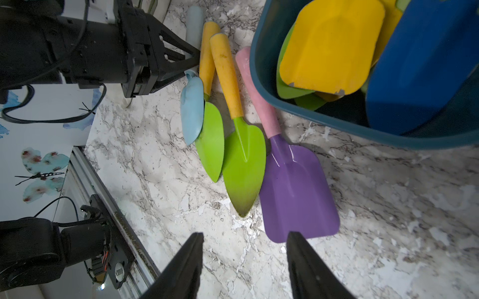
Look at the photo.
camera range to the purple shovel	0.169 meters.
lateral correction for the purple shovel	Right.
